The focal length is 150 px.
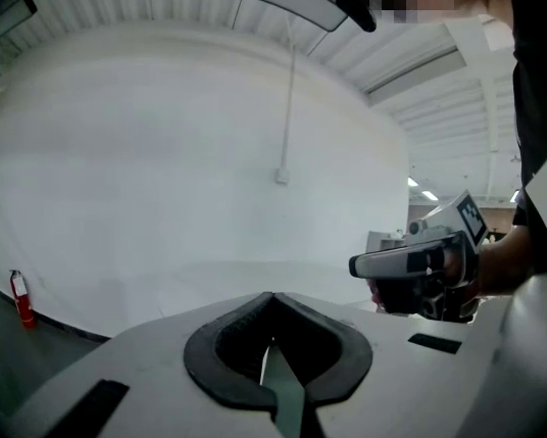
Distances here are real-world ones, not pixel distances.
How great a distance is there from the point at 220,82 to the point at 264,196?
846mm

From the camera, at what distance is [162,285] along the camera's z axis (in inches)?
29.74

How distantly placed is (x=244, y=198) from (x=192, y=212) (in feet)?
1.042

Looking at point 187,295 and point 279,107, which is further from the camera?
point 279,107

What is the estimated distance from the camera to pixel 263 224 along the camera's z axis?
97.7cm

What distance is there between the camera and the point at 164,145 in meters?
0.717

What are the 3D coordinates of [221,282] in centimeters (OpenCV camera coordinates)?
(-23.1, 28.7, 64.5)

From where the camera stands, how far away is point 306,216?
1097 mm

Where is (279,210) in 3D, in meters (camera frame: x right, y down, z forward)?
(0.037, -0.054, 1.012)

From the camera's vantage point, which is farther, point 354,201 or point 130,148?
point 354,201

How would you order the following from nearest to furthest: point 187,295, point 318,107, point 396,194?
point 187,295 → point 318,107 → point 396,194

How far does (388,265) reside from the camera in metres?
0.127

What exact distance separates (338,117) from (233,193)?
1146mm

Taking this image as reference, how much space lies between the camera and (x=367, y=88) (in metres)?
1.248

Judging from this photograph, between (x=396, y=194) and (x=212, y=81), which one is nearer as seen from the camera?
(x=212, y=81)

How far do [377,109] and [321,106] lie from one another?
36.55 inches

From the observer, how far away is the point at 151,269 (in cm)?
73.3

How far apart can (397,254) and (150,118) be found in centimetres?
118.3

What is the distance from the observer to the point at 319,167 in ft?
3.665

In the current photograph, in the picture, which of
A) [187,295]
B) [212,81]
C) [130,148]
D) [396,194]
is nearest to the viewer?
[187,295]

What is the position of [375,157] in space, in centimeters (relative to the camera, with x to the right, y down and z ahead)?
(106.3, -63.7, 138.8)

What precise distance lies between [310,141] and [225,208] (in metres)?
0.797

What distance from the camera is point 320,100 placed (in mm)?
1094
